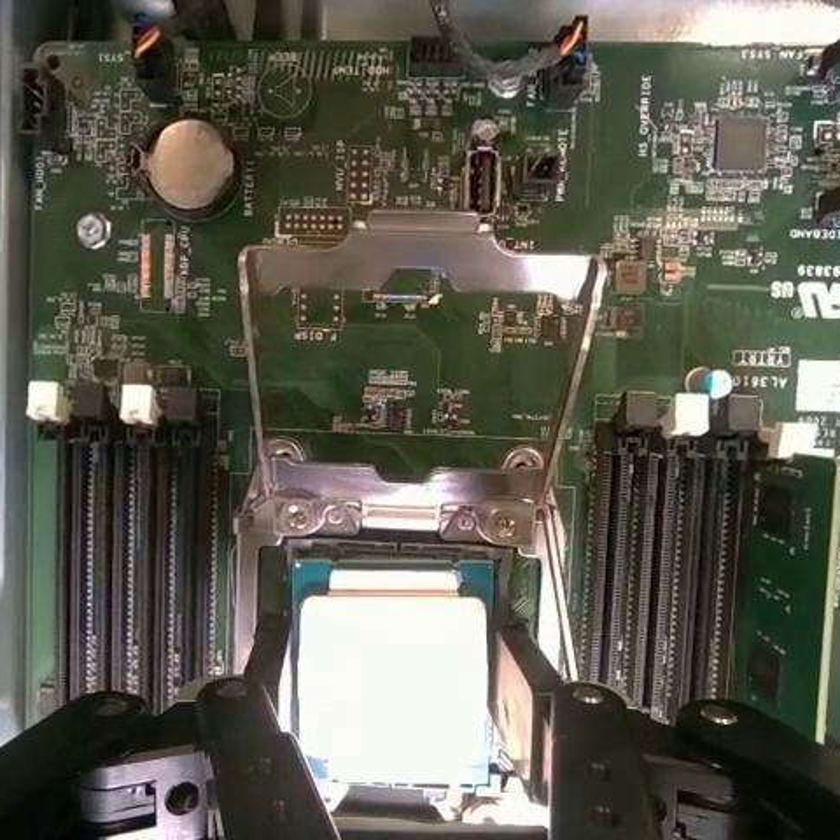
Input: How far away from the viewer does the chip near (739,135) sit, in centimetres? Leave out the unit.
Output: 15.2
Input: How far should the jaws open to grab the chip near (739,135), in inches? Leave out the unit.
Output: 0.4
